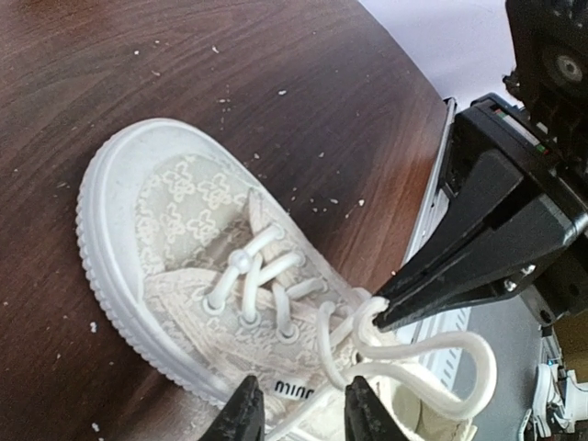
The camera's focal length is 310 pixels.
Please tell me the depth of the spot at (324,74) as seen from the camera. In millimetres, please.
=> Close to 294 millimetres.
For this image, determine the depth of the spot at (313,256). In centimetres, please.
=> I'd say 14.7 centimetres.
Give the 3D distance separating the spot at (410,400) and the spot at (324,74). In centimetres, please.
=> They're about 30.0 centimetres apart.
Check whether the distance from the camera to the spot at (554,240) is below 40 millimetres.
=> nope
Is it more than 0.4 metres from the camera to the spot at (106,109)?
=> nope
